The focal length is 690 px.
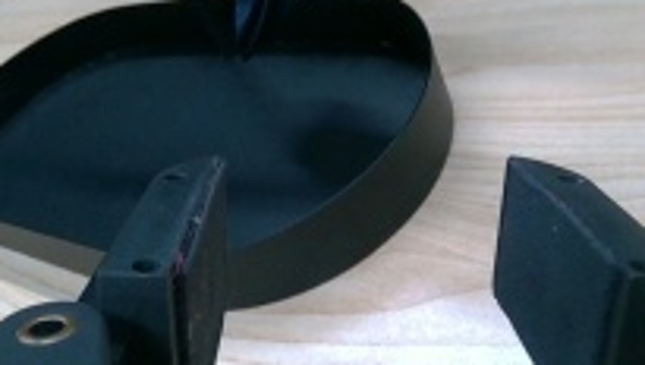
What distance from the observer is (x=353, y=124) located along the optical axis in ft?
0.921

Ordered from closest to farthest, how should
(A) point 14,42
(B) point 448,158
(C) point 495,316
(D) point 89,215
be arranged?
(C) point 495,316 < (B) point 448,158 < (D) point 89,215 < (A) point 14,42

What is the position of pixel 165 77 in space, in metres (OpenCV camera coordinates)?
(-0.087, -0.058, 0.376)

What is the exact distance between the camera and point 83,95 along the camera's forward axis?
400mm

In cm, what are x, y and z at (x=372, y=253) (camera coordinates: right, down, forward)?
(1.7, 2.4, 23.0)

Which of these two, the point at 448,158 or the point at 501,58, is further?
the point at 501,58

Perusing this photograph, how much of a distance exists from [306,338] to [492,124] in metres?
0.104

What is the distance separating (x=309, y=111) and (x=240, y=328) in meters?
0.108

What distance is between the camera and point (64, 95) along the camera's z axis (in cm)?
41.0

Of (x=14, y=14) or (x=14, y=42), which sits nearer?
(x=14, y=42)

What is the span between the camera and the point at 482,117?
0.258m

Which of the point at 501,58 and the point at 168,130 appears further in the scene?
the point at 168,130

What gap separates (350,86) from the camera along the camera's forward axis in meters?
0.300

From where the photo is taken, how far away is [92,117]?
0.376 meters

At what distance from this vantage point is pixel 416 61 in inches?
11.39

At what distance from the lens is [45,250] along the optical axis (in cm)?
27.7

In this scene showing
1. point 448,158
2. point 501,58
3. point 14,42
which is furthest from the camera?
point 14,42

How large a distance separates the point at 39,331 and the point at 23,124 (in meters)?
0.372

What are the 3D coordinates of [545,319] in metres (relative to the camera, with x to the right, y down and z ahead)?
(0.029, 0.018, 0.089)

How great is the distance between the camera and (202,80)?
357 millimetres

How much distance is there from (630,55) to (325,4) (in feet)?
0.434

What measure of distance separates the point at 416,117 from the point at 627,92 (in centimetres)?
7.7

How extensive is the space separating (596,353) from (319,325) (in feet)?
0.485
